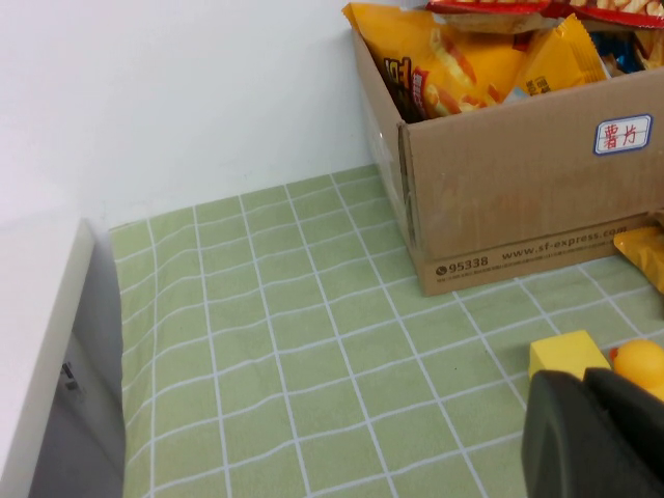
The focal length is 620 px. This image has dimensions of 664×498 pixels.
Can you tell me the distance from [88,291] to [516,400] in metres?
0.51

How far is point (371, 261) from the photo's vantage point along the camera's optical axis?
0.57 m

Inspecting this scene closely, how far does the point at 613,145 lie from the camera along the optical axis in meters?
0.44

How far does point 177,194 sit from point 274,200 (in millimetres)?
107

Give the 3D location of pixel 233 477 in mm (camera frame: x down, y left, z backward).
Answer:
(145, 62, -414)

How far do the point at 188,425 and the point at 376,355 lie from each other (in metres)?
0.15

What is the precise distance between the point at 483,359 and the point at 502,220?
0.10 m

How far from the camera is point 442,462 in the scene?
39.6 centimetres

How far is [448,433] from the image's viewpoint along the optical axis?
0.41 meters

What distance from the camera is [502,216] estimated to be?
1.528ft

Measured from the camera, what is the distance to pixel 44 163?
0.64 meters

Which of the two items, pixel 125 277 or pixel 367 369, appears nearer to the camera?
pixel 367 369

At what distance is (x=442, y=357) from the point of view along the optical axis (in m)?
0.47

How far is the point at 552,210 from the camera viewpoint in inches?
18.46

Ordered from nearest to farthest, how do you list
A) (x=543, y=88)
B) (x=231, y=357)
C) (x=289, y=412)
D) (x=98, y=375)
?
(x=543, y=88) → (x=289, y=412) → (x=231, y=357) → (x=98, y=375)

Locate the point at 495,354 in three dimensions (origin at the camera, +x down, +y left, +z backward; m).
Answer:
(0.071, -0.121, -0.459)

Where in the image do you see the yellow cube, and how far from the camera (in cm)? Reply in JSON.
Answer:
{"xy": [565, 355], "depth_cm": 39.8}

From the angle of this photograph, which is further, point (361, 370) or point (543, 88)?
point (361, 370)
